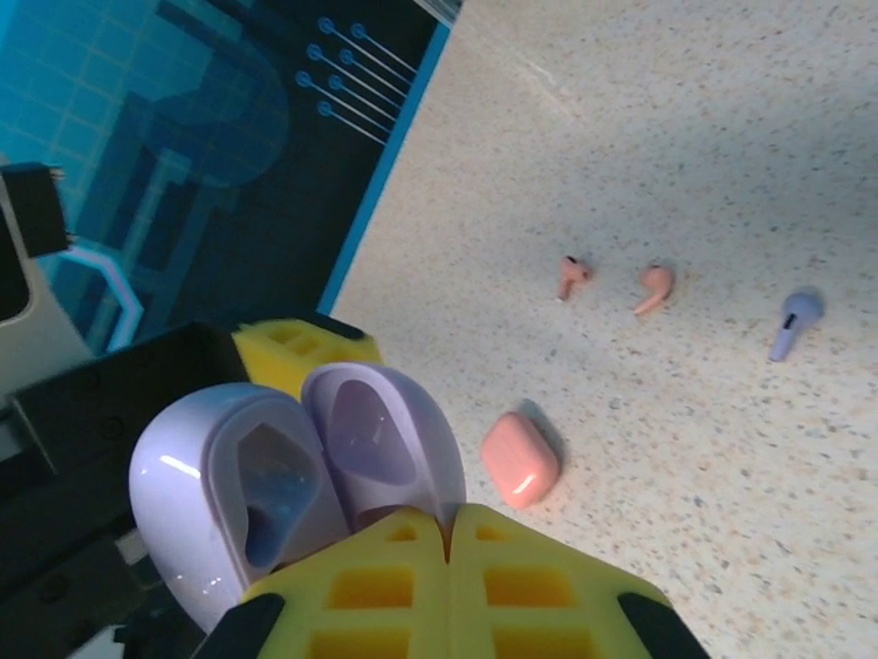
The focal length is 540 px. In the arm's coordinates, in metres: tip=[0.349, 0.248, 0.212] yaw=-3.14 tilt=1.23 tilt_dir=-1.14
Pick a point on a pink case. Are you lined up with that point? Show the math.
Pink case: at (519, 459)
Spot straight below the gripper: (852, 609)
Error right in the image ≈ -0.142 m
Error up in the image ≈ 0.094 m
Image right, in the arm's axes = (cos(yaw), sin(yaw)) = (cos(-3.14), sin(-3.14)) = (-1.000, -0.002)
Image up, in the arm's axes = (-sin(yaw), cos(yaw)) = (0.002, -1.000)
Move = error right × image right + error up × image up = -0.142 × (-1.000, -0.002) + 0.094 × (0.002, -1.000) = (0.142, -0.094) m
New position = tip + move = (0.349, 0.248) + (0.142, -0.094) = (0.491, 0.154) m
Length of the move = √(0.142² + (-0.094)²) = 0.170 m
Lined up (within 0.02 m)? 0.170 ≥ 0.02, so no
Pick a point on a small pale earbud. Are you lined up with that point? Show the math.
Small pale earbud: at (656, 278)
Spot straight below the gripper: (852, 609)
Error right in the image ≈ -0.032 m
Error up in the image ≈ 0.171 m
Image right, in the arm's axes = (cos(yaw), sin(yaw)) = (cos(-3.14), sin(-3.14)) = (-1.000, -0.002)
Image up, in the arm's axes = (-sin(yaw), cos(yaw)) = (0.002, -1.000)
Move = error right × image right + error up × image up = -0.032 × (-1.000, -0.002) + 0.171 × (0.002, -1.000) = (0.032, -0.171) m
New position = tip + move = (0.349, 0.248) + (0.032, -0.171) = (0.381, 0.077) m
Length of the move = √(0.032² + (-0.171)²) = 0.174 m
Lined up (within 0.02 m)? 0.174 ≥ 0.02, so no
